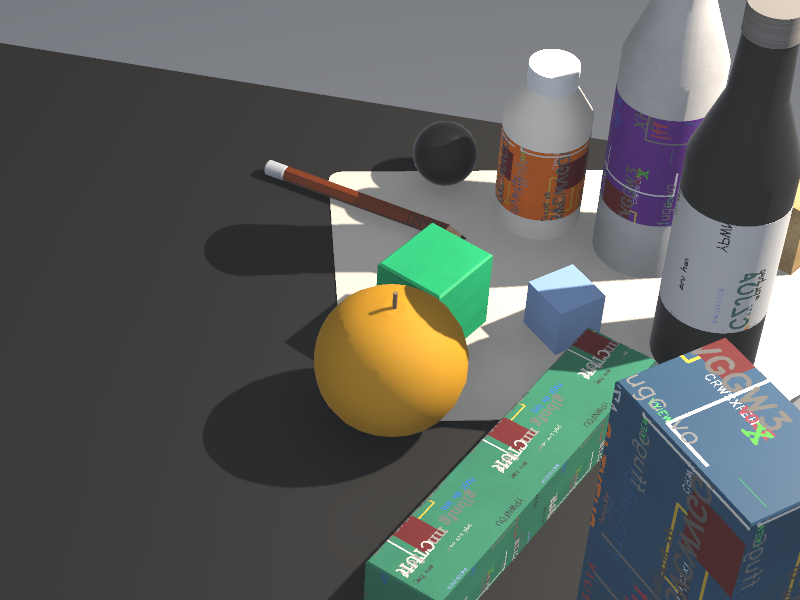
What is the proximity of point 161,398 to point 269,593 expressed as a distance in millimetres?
146

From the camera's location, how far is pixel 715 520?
75.3 cm

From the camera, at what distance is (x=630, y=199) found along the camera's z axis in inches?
41.55

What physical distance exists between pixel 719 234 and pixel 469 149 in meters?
0.217

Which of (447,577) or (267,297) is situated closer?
(447,577)

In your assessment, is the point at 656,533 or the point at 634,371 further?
the point at 634,371

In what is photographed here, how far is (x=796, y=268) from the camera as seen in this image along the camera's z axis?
3.608ft

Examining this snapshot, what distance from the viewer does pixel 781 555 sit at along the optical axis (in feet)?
2.496

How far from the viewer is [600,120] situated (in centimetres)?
261.3

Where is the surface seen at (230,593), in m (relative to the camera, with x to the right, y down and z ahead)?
(-0.083, 0.143, 0.901)

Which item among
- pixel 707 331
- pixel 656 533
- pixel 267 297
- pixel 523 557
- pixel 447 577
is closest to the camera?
pixel 656 533

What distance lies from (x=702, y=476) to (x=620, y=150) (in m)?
0.331

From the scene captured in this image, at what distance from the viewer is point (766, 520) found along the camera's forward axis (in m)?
0.735

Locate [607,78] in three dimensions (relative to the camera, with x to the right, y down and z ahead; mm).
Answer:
(302, -322, 2690)

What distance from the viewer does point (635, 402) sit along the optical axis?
779 mm

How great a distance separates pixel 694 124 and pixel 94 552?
39.7 cm

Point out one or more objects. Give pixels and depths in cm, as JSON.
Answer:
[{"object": "bottle", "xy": [544, 149], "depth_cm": 106.5}, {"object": "ball", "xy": [445, 153], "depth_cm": 111.7}]

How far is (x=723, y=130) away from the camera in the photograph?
3.043 ft
